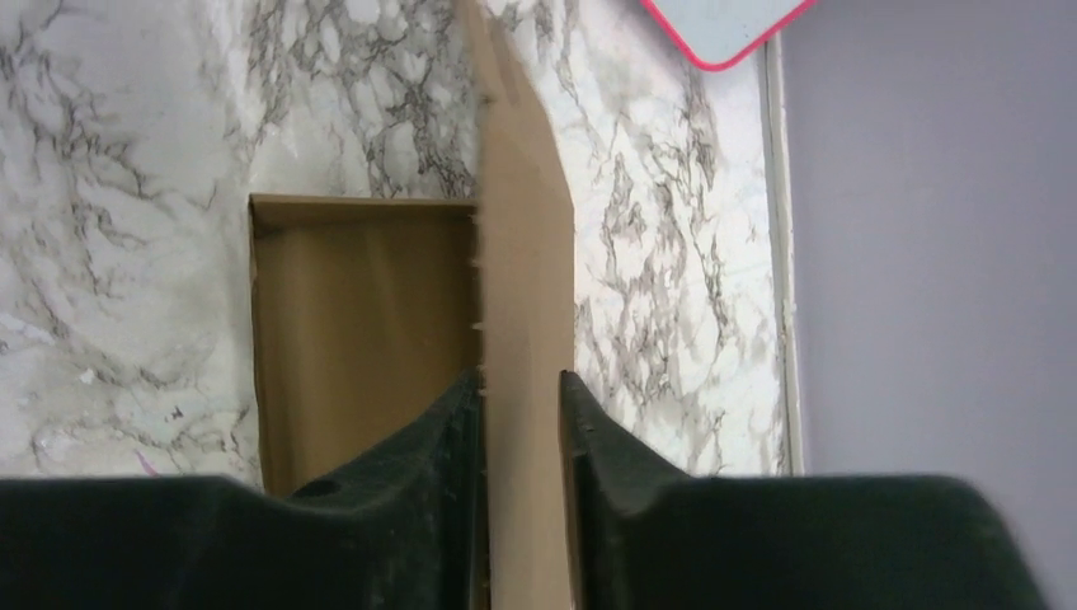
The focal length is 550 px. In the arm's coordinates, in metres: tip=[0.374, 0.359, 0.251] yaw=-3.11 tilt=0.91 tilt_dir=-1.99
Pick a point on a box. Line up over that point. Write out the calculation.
Box: at (371, 298)
Going straight down, the gripper lands at: (358, 312)
Gap right in the image ≈ 0.008 m
Gap up in the image ≈ 0.009 m
Image right, in the arm's axes = (cos(yaw), sin(yaw)) = (cos(-3.11), sin(-3.11)) = (-1.000, -0.032)
Image up, in the arm's axes = (-sin(yaw), cos(yaw)) = (0.032, -1.000)
Move = gap right × image right + gap up × image up = 0.008 × (-1.000, -0.032) + 0.009 × (0.032, -1.000) = (-0.008, -0.009) m
Goal = tip + move = (0.374, 0.359) + (-0.008, -0.009) = (0.366, 0.350) m
Length of the move = √((-0.008)² + (-0.009)²) = 0.012 m
Lined up to begin with (within 0.02 m)? 0.012 < 0.02, so yes
